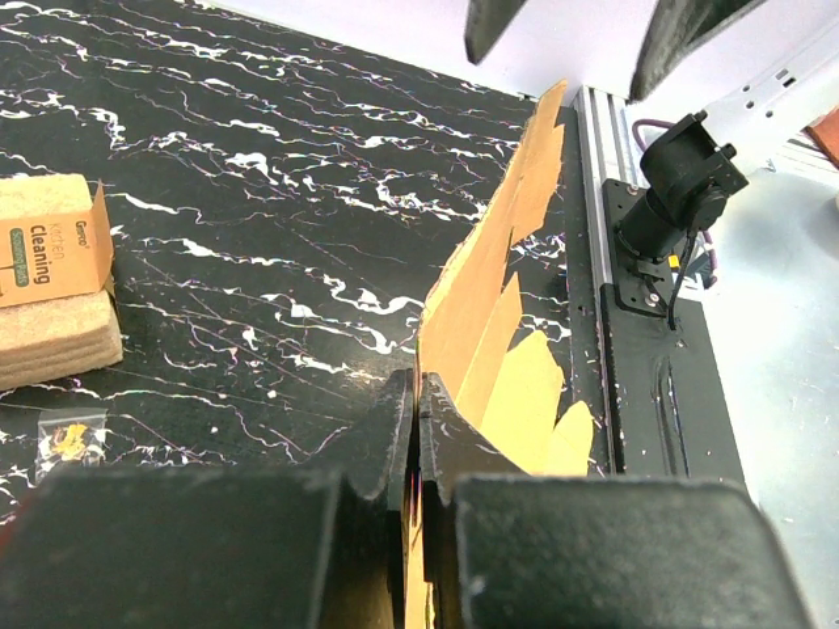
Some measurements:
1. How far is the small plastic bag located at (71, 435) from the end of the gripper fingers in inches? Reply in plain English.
Distance from the fingertips to the small plastic bag located at (71, 435): 12.1 inches.
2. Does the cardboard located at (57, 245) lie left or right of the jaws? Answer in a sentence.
With the gripper as reference, the cardboard located at (57, 245) sits to the left.
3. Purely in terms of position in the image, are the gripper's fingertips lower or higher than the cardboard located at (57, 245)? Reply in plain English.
In the image, the gripper's fingertips appear lower than the cardboard located at (57, 245).
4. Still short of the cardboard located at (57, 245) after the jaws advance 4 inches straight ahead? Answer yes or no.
yes
